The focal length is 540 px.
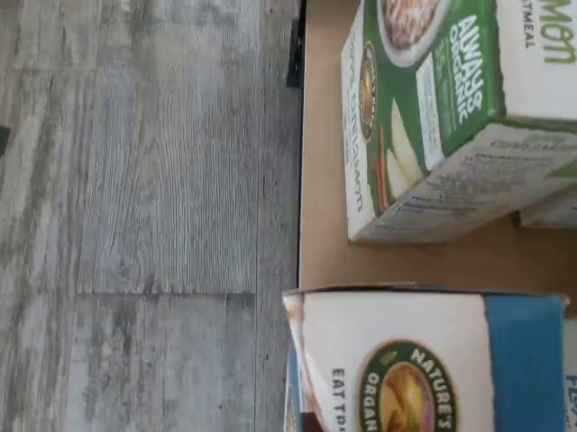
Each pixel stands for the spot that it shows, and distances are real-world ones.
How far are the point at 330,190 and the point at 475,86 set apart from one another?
20.0 cm

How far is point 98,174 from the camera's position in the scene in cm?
42.4

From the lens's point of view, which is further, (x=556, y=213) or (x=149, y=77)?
(x=149, y=77)

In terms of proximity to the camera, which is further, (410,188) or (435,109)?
(410,188)

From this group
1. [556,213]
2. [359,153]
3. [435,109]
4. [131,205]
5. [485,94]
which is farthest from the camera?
[131,205]

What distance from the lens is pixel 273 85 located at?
44.9 cm

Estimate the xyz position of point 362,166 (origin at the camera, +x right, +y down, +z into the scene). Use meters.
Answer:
(0.035, -0.032, 0.286)

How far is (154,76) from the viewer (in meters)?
0.444

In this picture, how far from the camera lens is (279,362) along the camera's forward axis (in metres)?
0.403

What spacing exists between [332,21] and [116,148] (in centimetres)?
19.2

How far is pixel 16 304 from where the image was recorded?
401 millimetres

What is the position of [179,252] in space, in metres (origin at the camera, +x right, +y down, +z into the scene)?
(-0.089, 0.020, 0.415)

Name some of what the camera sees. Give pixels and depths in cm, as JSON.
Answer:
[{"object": "floor", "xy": [143, 180], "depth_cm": 42.6}, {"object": "bottom shelf", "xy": [325, 225], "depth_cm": 34.5}]

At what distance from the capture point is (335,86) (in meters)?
0.365

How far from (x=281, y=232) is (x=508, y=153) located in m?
0.267

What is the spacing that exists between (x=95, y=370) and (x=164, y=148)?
17.4 centimetres

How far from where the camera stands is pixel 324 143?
35.6cm

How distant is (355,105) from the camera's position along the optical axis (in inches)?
11.89
